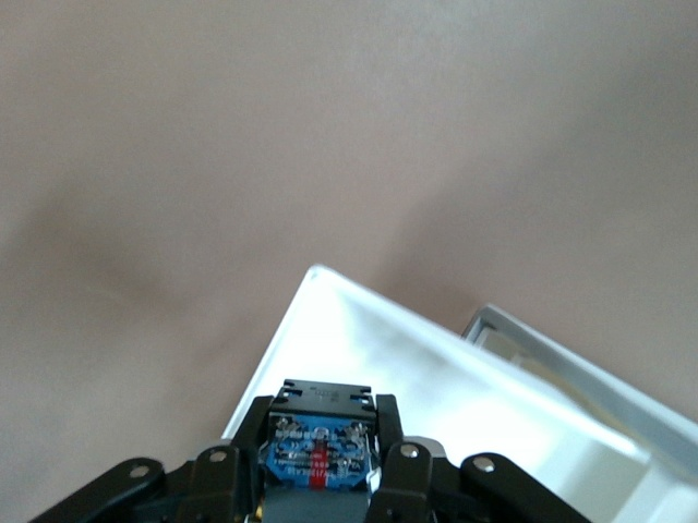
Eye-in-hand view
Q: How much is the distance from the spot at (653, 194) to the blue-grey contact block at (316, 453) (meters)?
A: 0.376 m
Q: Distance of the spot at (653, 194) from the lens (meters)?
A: The spot at (653, 194) sits about 0.360 m away.
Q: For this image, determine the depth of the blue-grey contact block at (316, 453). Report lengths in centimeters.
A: Approximately 12.5 cm.
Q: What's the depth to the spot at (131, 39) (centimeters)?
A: Around 33.2 cm.
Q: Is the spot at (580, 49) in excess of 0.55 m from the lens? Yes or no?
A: no
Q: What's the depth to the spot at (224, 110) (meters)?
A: The depth is 0.342 m.
